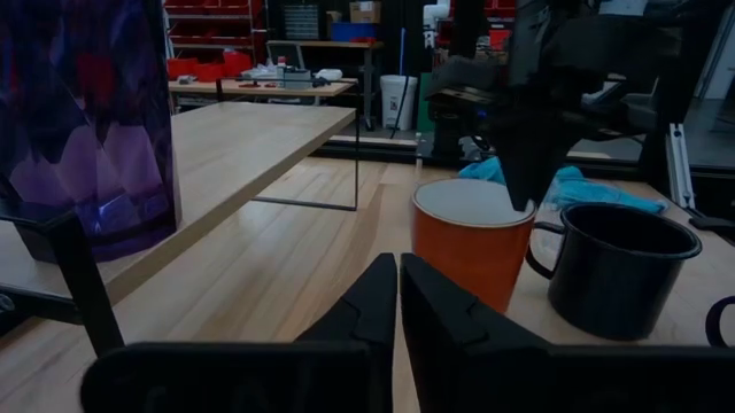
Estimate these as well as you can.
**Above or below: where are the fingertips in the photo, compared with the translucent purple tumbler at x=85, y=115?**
below

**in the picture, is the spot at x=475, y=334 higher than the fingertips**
no

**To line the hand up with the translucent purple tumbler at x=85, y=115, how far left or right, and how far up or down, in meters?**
left: 0.112 m, up: 0.042 m

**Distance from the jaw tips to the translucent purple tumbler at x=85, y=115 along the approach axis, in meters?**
0.038 m

